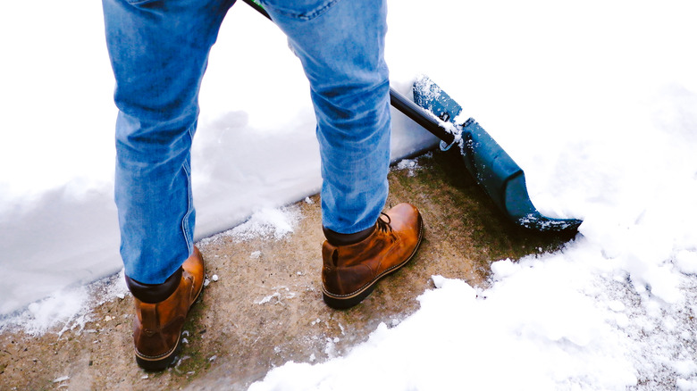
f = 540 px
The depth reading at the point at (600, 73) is 131.9 centimeters.
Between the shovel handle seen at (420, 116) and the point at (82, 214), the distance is 74.5 centimeters.
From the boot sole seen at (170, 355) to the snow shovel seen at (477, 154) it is 74.7 centimeters.
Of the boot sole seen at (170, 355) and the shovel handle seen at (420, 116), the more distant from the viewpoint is the shovel handle.
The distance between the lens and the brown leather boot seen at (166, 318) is 100.1 centimeters.
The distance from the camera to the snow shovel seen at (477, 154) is 117.3 centimeters.
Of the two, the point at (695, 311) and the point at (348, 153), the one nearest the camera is the point at (348, 153).
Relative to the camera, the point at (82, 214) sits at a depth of 111.5 centimeters.
